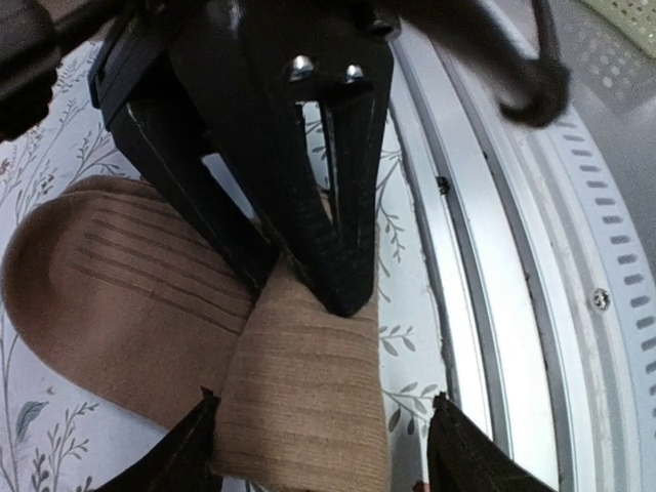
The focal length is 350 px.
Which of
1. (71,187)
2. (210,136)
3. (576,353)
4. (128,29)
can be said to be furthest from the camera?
(71,187)

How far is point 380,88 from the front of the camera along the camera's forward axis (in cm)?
9.1

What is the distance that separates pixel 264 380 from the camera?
79mm

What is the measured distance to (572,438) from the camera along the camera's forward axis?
9.9 centimetres

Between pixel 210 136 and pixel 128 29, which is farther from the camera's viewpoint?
pixel 210 136

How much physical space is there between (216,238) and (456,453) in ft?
0.274

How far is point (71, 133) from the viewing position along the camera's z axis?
16.2cm

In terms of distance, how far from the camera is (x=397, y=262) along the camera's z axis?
0.430 ft

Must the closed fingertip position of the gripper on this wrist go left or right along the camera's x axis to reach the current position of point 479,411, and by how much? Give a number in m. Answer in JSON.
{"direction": "right", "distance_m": 0.055}

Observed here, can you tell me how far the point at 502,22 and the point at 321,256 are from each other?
27.1cm

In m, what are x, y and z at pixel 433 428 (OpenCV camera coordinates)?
(0.031, 0.055, 0.089)

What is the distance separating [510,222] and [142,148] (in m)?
0.144

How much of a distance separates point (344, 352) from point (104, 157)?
6.11 inches

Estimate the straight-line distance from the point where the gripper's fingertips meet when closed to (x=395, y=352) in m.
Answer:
0.036

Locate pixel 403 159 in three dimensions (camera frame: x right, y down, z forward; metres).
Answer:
(0.036, -0.037, 0.154)

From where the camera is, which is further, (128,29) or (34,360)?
(34,360)

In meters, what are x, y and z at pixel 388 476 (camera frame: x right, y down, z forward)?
(0.017, 0.062, 0.078)

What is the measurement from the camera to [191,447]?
68mm

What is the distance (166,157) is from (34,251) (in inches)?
3.81

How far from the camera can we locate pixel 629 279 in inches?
4.96

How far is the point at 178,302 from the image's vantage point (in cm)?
11.7

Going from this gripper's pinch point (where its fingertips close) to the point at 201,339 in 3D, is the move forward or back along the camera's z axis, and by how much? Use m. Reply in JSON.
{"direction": "forward", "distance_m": 0.017}

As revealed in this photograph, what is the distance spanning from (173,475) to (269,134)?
73mm

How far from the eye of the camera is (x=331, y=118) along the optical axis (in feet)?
0.297

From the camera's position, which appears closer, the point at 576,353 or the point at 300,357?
the point at 300,357

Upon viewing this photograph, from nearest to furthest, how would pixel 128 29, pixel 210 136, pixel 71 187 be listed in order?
pixel 128 29, pixel 210 136, pixel 71 187

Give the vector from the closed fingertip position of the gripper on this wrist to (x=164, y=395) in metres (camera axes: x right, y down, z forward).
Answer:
(-0.054, 0.000, 0.008)
